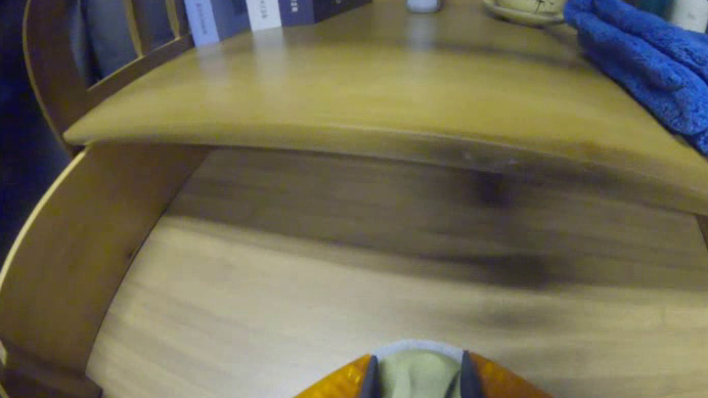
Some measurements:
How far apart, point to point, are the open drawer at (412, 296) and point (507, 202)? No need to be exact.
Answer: about 12 centimeters
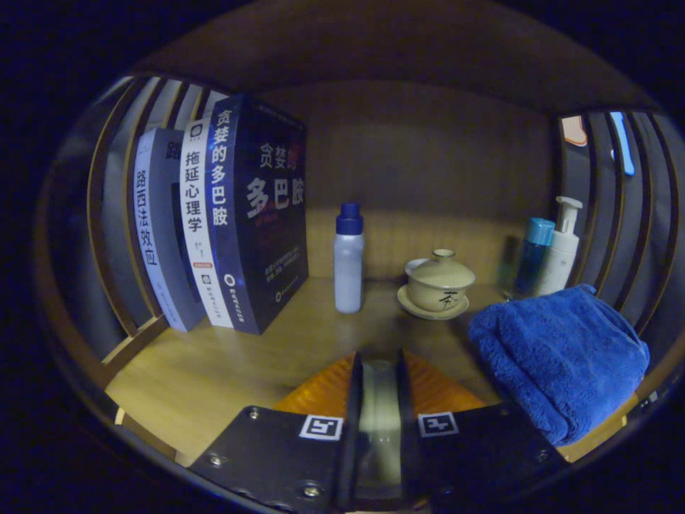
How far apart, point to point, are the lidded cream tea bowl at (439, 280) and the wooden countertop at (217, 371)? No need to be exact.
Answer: about 24 centimeters
